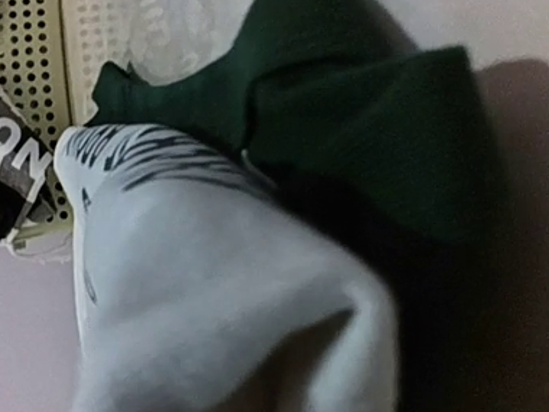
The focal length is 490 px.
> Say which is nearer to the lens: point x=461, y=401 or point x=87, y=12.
point x=461, y=401
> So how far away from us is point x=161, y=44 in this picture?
169 mm
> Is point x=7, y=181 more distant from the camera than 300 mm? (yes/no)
yes
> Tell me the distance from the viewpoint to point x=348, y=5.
72 mm
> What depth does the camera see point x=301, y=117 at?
75 mm
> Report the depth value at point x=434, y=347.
67 mm
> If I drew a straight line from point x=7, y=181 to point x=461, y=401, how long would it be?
449 mm
